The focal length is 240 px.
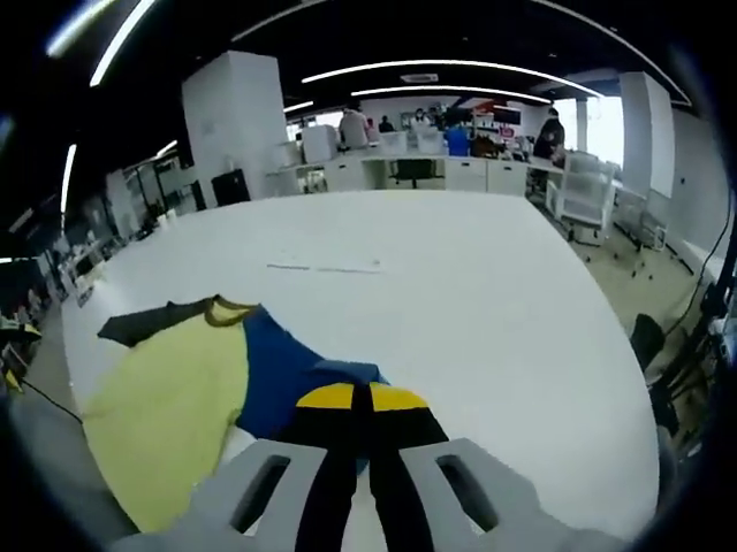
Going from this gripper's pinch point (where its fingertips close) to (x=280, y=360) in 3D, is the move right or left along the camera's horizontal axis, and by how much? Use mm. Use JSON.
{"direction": "left", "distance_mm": 123}

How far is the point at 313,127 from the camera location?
6.942 ft

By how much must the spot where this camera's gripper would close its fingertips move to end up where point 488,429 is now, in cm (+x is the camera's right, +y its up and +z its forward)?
(11.6, -10.1, 6.1)

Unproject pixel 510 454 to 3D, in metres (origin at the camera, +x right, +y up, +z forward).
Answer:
(0.143, -0.174, 0.157)

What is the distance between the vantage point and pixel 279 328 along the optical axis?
13.87 inches

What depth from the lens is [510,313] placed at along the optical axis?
320 millimetres

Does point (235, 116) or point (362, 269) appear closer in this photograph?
point (362, 269)

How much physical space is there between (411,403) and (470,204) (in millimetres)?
790

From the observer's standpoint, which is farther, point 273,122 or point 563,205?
point 273,122

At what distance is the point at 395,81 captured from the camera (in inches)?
184.85

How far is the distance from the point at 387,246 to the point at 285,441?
501 mm

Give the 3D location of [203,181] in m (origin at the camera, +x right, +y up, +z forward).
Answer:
(-2.277, 1.356, 2.713)

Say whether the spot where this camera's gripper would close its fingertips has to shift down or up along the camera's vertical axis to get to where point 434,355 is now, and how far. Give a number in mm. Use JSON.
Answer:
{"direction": "down", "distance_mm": 44}

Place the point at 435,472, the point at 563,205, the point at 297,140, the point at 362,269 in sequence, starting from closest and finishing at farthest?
1. the point at 435,472
2. the point at 362,269
3. the point at 563,205
4. the point at 297,140

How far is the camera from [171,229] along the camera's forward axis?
1109 millimetres

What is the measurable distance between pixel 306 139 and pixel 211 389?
2.509 metres

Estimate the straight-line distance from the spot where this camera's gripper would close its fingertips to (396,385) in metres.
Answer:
0.149

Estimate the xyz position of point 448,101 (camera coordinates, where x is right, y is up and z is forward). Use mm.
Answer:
(2191, 4555, 4858)

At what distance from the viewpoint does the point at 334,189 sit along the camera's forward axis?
92.88 inches

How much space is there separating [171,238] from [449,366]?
1.300 m

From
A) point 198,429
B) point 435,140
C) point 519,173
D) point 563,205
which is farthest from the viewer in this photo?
point 435,140

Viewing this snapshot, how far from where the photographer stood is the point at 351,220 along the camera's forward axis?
70.9 centimetres

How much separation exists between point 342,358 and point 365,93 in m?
7.113

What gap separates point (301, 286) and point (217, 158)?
3112 millimetres

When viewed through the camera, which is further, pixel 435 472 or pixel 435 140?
pixel 435 140

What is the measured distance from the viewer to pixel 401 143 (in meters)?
2.031

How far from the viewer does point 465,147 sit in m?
1.908
